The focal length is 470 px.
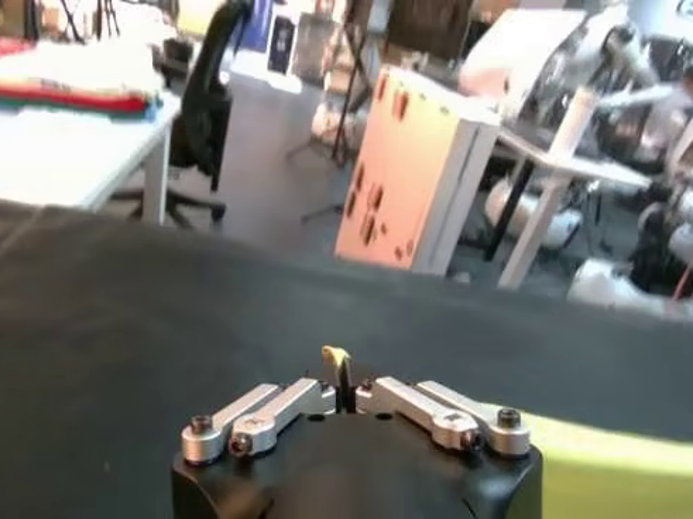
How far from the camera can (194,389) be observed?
1.082 feet

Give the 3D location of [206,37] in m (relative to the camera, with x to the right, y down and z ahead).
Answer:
(-0.458, -0.725, 1.488)

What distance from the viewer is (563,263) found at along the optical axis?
2.83 m

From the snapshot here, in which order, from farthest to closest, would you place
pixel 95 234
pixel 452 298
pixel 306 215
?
pixel 306 215
pixel 452 298
pixel 95 234

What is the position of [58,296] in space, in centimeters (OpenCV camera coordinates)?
(-23.9, 3.1, 37.1)

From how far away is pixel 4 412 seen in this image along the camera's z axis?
274mm

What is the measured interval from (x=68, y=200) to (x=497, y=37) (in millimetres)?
2775

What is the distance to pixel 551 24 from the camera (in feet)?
7.53

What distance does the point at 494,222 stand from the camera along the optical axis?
3.00 m

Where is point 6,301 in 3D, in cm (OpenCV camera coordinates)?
(-26.9, 3.3, 35.0)

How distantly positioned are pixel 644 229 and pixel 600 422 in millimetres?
2040

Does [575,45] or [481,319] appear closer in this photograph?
[481,319]

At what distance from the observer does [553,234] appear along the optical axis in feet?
9.39

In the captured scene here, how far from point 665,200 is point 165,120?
1.59 m

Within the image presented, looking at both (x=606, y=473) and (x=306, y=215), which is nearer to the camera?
(x=606, y=473)

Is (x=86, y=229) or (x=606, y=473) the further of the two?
(x=86, y=229)

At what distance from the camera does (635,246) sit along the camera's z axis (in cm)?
343.0

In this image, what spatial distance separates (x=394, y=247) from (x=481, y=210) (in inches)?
80.50

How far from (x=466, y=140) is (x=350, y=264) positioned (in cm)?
71.9

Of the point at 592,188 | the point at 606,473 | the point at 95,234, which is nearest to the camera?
the point at 606,473

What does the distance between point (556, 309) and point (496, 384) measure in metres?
0.20

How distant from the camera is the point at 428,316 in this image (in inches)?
19.37

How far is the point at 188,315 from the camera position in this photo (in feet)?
1.30
